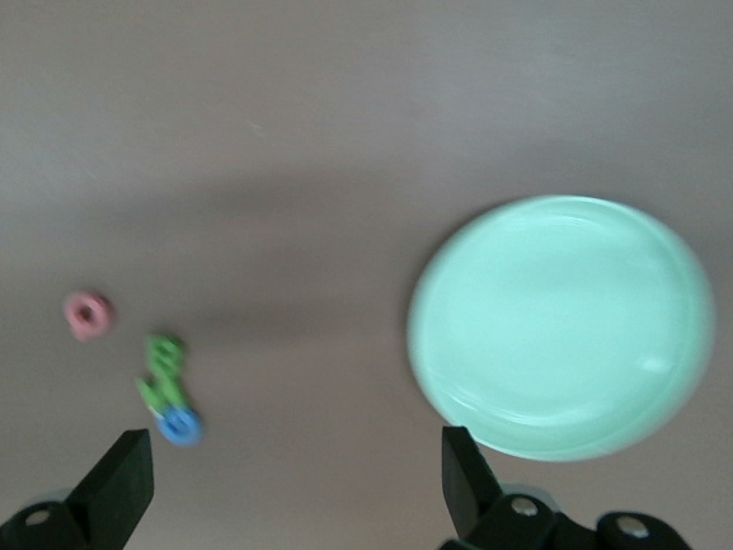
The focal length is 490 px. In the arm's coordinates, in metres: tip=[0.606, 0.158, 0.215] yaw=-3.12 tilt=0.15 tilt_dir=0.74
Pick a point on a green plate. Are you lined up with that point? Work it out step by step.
Green plate: at (562, 327)
Spot straight below the gripper: (343, 275)
Gap right in the picture: about 0.164 m
Gap up in the picture: about -0.038 m
Picture right, in the arm's axes = (cos(yaw), sin(yaw)) = (cos(-3.12), sin(-3.12)) = (-1.000, -0.022)
Picture up, in the arm's axes = (-sin(yaw), cos(yaw)) = (0.022, -1.000)
Move = gap right * picture right + gap up * picture up = 0.164 * (-1.000, -0.022) + (-0.038) * (0.022, -1.000) = (-0.165, 0.034) m
Target = tip + move = (0.606, 0.158) + (-0.165, 0.034) = (0.441, 0.192) m
Length of the move = sqrt((-0.165)^2 + 0.034^2) = 0.168 m
Lined up (within 0.02 m)? 0.168 >= 0.02, so no
